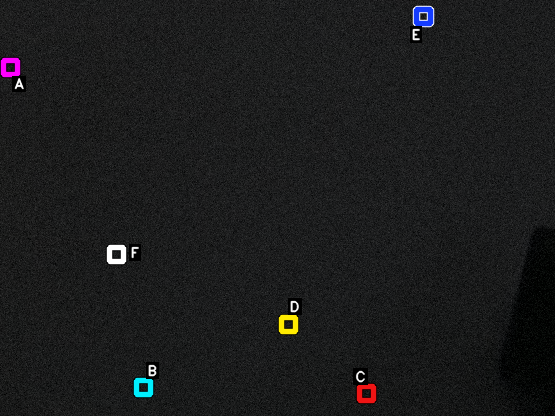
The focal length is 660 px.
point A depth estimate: 12.1 centimeters
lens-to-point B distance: 9.5 centimeters
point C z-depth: 10.1 centimeters
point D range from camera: 10.4 centimeters
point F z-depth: 10.5 centimeters
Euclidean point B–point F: 2.3 centimeters
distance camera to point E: 14.4 centimeters
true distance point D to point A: 7.1 centimeters
